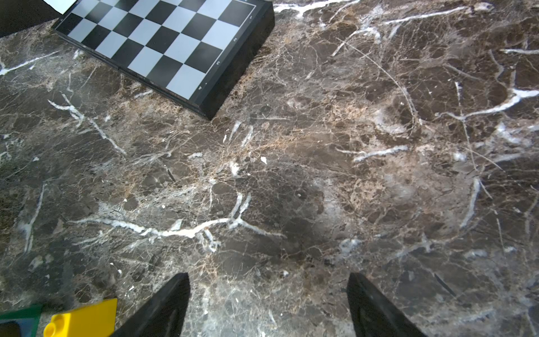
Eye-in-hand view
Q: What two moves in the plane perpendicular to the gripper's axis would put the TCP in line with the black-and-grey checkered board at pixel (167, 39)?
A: It's 11.7 centimetres left and 11.9 centimetres up in the gripper's frame.
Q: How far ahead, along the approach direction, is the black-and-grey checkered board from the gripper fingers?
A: Still 19.7 centimetres.
